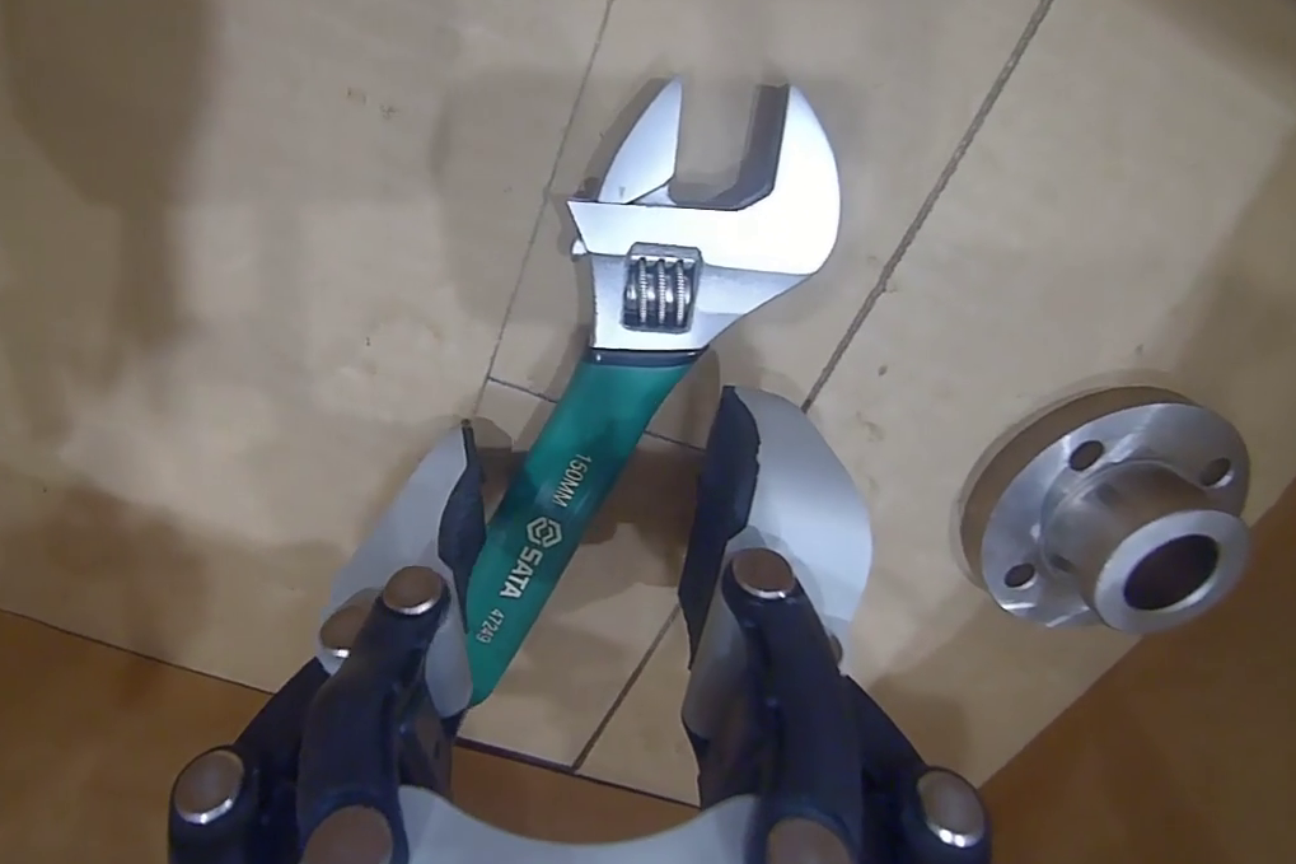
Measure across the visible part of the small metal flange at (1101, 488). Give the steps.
Physical size ≈ 4.4 cm
Endpoints: (1101, 388), (1101, 624)
Size in pixels = 624 − 388 = 236 px
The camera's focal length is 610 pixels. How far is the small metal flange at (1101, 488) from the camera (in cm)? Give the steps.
Distance from the camera = focal length × physical size / size in pixels = 610 × 4.4 / 236 = 11.4 cm
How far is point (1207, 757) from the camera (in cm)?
10.4
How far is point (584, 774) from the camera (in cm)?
17.4
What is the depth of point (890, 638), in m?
0.14
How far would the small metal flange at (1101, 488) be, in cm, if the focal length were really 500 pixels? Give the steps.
Distance from the camera = focal length × physical size / size in pixels = 500 × 4.4 / 236 = 9.3 cm
